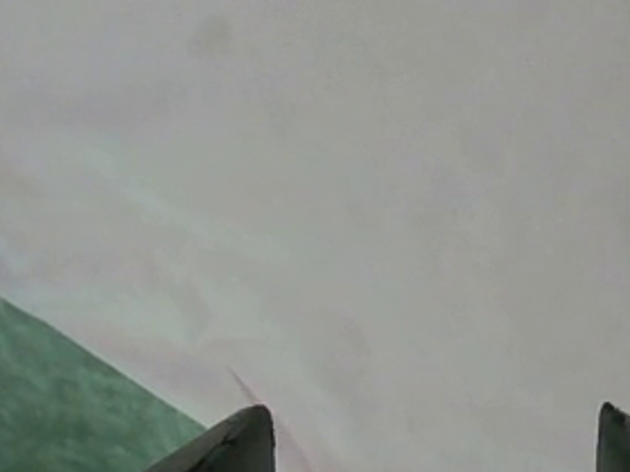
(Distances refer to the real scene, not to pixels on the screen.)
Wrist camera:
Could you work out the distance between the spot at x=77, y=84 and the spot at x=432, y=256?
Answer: About 136 millimetres.
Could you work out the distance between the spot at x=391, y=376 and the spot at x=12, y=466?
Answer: About 326 millimetres.
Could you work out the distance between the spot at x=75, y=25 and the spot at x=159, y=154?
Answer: About 46 millimetres.
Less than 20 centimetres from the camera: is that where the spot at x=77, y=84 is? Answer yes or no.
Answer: No.
